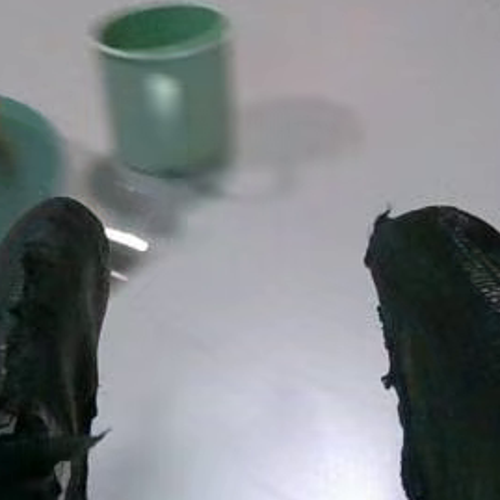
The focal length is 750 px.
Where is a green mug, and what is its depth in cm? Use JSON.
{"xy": [164, 52], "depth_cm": 38.8}
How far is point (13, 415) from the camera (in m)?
0.06
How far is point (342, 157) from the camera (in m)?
0.43
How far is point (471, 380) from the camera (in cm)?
6.9
